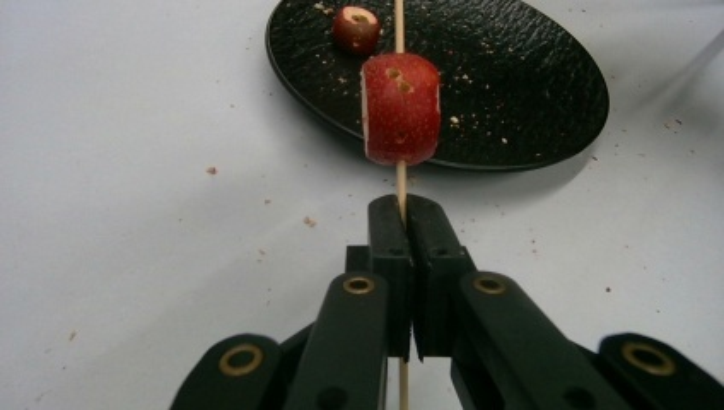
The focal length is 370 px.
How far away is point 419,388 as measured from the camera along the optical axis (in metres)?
0.126

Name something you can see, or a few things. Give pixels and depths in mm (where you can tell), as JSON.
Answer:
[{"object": "plate", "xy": [513, 94], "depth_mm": 227}, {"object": "thin wooden skewer", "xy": [398, 175]}]

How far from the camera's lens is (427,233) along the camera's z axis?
0.081m

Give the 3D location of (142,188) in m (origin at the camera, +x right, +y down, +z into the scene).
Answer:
(-0.098, -0.007, 0.165)

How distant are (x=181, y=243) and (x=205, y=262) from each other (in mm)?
14

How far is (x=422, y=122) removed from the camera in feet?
0.271

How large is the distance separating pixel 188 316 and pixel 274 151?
0.290 ft

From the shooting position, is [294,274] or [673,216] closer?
[294,274]

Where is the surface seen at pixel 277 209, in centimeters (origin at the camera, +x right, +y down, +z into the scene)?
(-3.8, 0.2, 16.7)

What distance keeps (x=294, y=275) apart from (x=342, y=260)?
0.068ft

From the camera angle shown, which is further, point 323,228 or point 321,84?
point 321,84

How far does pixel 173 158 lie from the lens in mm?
177

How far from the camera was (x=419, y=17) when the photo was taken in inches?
10.54

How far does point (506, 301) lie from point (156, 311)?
125 millimetres

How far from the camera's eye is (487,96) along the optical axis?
0.223 meters

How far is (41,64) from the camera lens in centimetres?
20.5

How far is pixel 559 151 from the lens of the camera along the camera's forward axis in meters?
0.183

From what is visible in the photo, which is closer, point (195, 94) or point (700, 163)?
point (195, 94)
